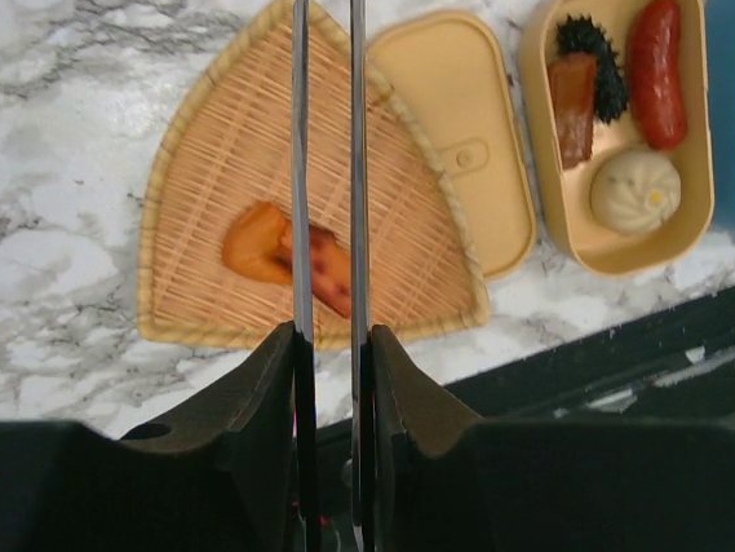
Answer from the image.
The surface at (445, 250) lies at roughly 0.334 m from the camera.
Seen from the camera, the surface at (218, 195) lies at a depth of 0.332 m.
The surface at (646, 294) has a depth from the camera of 0.406 m.
